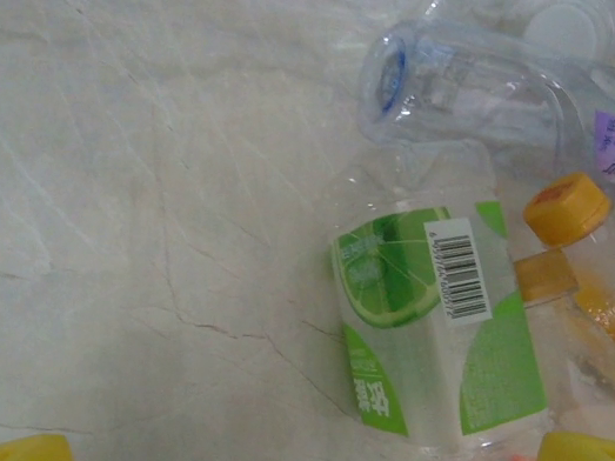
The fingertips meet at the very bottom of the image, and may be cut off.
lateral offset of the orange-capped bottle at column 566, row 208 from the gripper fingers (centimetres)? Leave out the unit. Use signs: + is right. +10.9
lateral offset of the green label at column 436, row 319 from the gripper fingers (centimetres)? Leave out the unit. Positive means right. +4.2
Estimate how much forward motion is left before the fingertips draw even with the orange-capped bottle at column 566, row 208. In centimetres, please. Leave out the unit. 11.5
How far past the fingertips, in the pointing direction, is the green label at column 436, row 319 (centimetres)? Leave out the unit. 5.6
